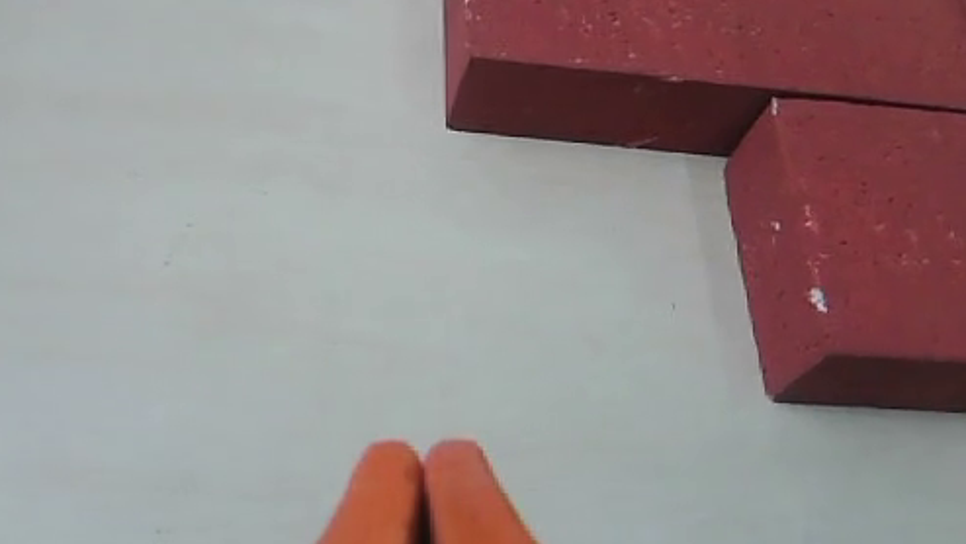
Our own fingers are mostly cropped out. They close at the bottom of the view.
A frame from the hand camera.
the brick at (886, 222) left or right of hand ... right
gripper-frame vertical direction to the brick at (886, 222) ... down
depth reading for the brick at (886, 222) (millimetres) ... 381
